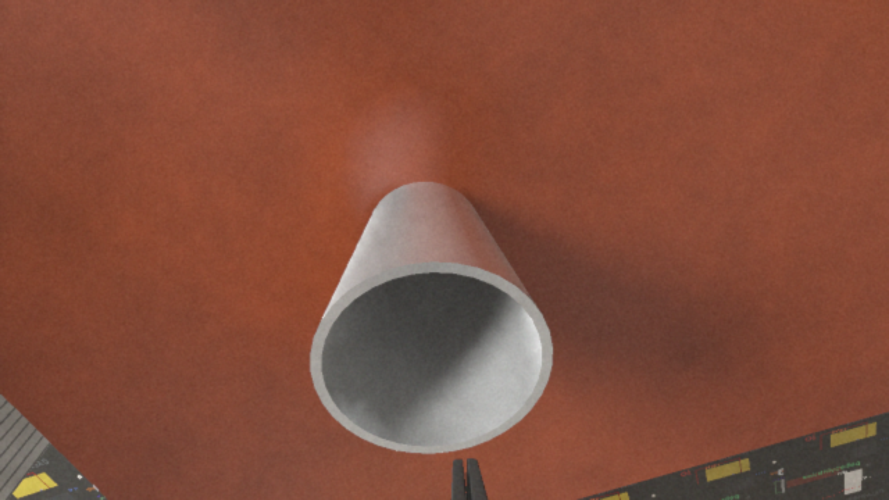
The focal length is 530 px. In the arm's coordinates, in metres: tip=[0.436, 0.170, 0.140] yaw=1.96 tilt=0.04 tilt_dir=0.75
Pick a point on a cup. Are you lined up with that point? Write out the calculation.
Cup: at (429, 329)
Spot straight below the gripper: (441, 270)
Offset right in the image: about -0.006 m
Offset up in the image: about -0.009 m
Image right, in the arm's axes = (cos(yaw), sin(yaw)) = (cos(1.96), sin(1.96)) = (-0.379, 0.925)
Image up, in the arm's axes = (-sin(yaw), cos(yaw)) = (-0.925, -0.379)
Move = offset right * image right + offset up * image up = -0.006 * (-0.379, 0.925) + (-0.009) * (-0.925, -0.379) = (0.011, -0.002) m
New position = tip + move = (0.436, 0.170) + (0.011, -0.002) = (0.447, 0.168) m
Length of the move = sqrt(0.011^2 + (-0.002)^2) = 0.011 m
Lined up (within 0.02 m)? 0.011 < 0.02, so yes
